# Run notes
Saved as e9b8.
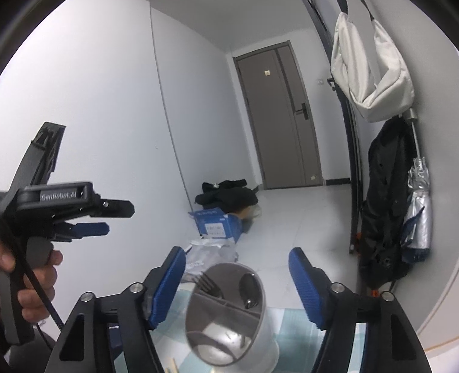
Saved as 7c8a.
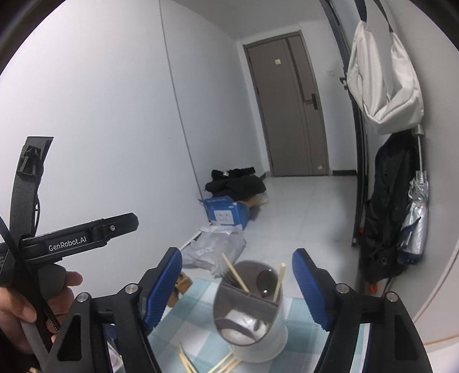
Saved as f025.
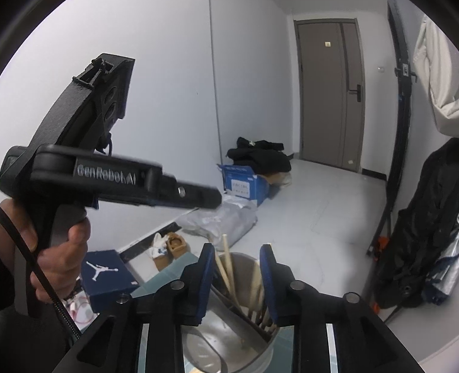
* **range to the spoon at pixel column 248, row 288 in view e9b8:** 0.19 m.
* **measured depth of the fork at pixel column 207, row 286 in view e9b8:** 0.23 m.
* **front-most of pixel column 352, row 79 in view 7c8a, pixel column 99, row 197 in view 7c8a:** Pixel column 352, row 79 in view 7c8a.
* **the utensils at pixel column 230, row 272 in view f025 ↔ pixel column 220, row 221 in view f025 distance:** 0.86 m.
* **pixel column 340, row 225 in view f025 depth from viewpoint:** 1.08 m.
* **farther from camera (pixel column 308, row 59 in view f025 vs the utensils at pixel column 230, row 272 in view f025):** Pixel column 308, row 59 in view f025.
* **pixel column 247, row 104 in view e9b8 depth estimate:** 2.43 m.
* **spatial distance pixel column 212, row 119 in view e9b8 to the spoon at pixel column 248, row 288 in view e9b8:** 1.86 m.
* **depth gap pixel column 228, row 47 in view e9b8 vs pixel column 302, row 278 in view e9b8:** 2.12 m.
